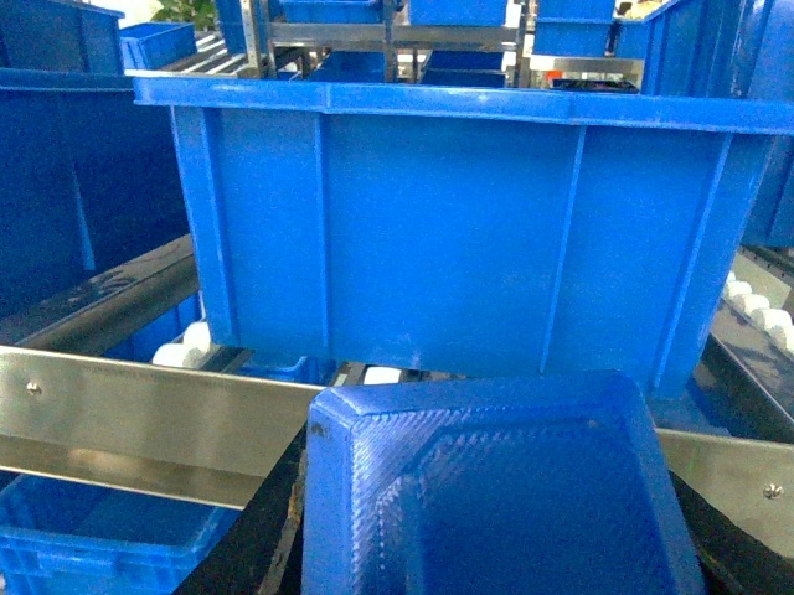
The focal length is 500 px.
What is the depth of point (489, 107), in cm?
23.5
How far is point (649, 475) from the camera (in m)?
0.07
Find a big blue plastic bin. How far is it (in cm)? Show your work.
Location: (390, 273)
Opposite edges: (191, 222), (733, 250)
Span in the image = √((733 - 191)² + (250 - 222)²) = 543 px
Physical span ≈ 30.3 cm
Distance from the camera = focal length · physical span / span in the image = 500 · 30.3 / 543 = 27.9 cm
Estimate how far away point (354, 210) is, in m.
0.28
